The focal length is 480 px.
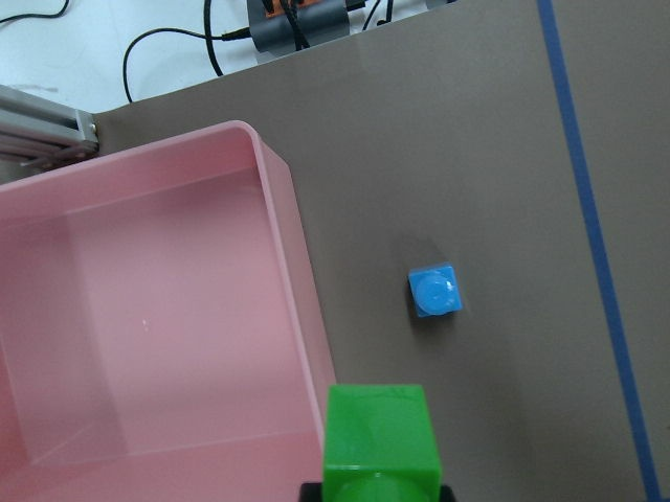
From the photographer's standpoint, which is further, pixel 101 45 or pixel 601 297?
pixel 101 45

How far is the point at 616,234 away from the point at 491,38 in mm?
171

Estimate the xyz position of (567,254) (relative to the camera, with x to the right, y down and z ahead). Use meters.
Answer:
(0.171, 0.004, 0.358)

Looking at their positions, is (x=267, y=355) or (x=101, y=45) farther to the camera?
(x=101, y=45)

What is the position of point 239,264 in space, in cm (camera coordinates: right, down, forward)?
(-8.0, 1.2, 40.1)

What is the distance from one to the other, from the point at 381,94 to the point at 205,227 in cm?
17.9

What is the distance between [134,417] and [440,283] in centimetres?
29.4

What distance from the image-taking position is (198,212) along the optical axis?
0.41 metres

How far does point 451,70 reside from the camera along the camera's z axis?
366 millimetres

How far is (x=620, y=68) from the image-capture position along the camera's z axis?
346 mm

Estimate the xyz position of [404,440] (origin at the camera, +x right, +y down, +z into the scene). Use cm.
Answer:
(1.8, 5.1, 13.0)

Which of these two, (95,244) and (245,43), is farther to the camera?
(245,43)

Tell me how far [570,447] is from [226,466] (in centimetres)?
26.1

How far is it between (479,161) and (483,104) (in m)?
0.04

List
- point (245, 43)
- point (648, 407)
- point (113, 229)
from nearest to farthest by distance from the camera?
point (648, 407)
point (113, 229)
point (245, 43)

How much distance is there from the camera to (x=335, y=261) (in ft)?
1.27

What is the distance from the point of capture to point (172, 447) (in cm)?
41.9

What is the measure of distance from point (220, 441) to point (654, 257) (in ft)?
1.21

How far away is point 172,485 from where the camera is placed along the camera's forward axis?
36.6 centimetres

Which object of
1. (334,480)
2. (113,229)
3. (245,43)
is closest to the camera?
(334,480)

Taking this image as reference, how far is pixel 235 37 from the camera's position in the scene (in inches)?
18.72

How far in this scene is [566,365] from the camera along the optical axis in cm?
36.1

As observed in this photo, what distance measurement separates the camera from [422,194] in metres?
0.37
